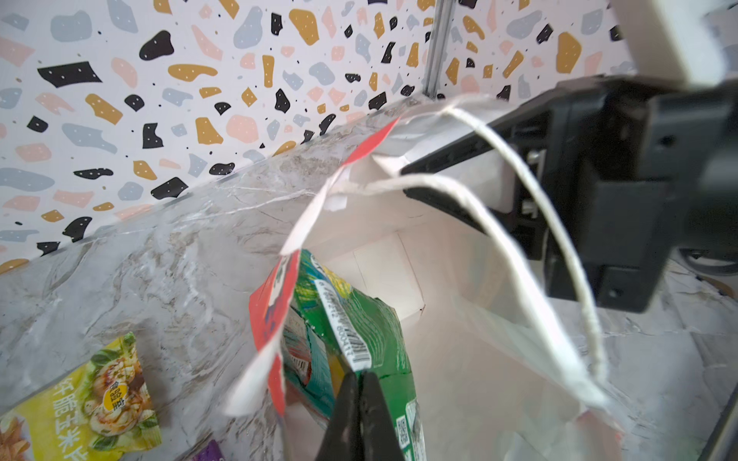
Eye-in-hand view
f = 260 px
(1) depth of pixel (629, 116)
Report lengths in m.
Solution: Somewhere near 0.078 metres.
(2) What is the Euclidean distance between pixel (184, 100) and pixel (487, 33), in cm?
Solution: That's roughly 60.6 centimetres.
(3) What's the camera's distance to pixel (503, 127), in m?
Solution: It's 0.108 metres away.
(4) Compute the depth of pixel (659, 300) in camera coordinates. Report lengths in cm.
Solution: Maybe 38.1 centimetres.
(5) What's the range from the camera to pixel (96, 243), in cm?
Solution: Estimated at 43.6 centimetres.
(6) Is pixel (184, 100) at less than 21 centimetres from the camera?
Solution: nope
